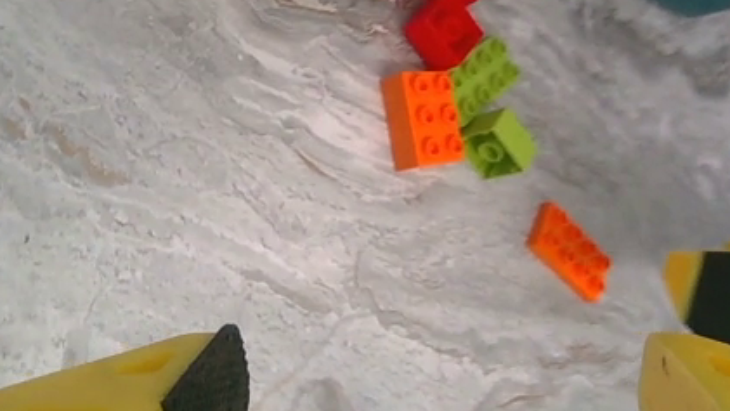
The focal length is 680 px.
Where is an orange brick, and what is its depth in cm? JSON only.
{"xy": [422, 111], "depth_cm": 33.6}
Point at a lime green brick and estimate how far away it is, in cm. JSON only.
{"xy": [501, 148], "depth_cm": 36.2}
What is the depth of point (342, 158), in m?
0.33
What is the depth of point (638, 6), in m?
0.55
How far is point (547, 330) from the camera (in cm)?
39.4
